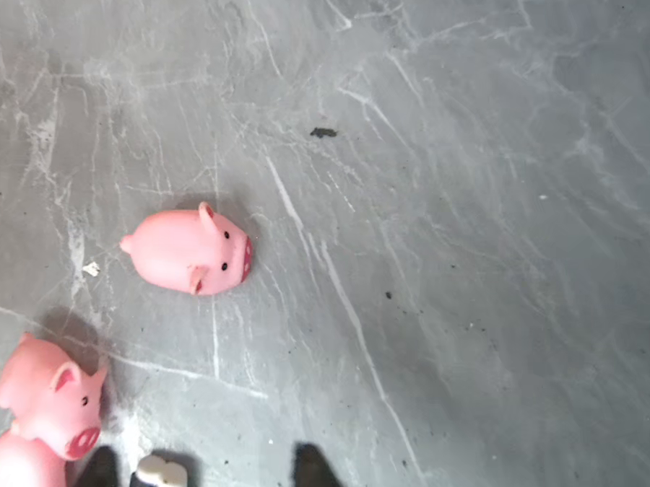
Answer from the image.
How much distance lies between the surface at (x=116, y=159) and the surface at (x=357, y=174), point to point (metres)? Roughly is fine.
0.11 m
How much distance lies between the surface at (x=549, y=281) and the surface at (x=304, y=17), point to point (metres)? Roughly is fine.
0.14 m
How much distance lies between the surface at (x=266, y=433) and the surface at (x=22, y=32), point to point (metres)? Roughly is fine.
0.22 m
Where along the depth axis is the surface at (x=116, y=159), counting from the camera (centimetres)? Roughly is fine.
21 cm
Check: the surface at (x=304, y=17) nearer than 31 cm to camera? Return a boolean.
true
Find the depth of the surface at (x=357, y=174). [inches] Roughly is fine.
8 in
